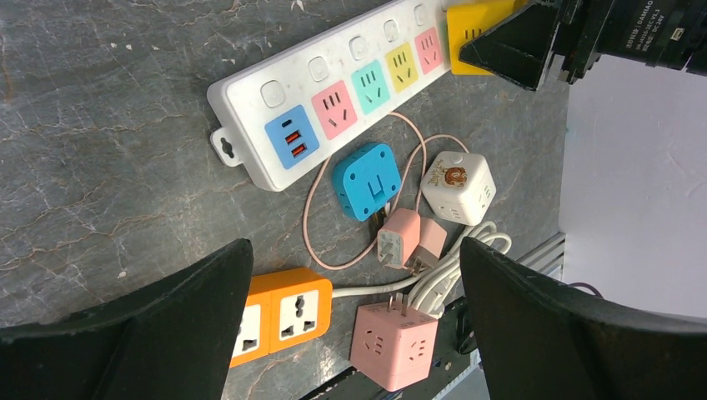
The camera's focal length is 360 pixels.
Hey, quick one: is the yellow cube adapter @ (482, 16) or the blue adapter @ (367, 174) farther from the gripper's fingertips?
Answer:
yellow cube adapter
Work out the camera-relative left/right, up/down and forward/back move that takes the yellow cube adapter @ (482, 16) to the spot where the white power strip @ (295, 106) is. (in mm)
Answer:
left by 145; down by 89; back by 52
